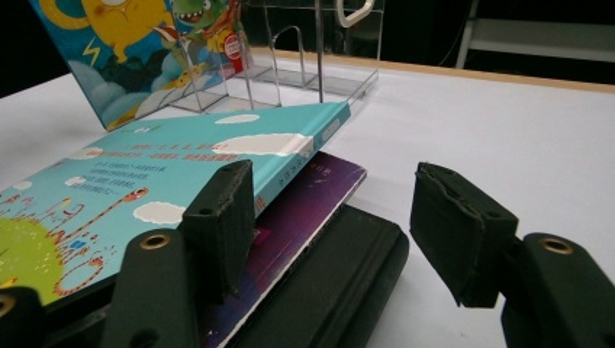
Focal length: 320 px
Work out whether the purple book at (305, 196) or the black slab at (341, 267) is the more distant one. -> purple book
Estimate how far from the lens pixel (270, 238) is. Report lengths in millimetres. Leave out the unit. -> 157
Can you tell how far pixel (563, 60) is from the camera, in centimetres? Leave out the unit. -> 154.3
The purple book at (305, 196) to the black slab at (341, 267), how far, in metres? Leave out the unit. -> 0.047
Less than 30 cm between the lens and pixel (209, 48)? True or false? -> False
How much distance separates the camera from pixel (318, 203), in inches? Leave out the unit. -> 6.8
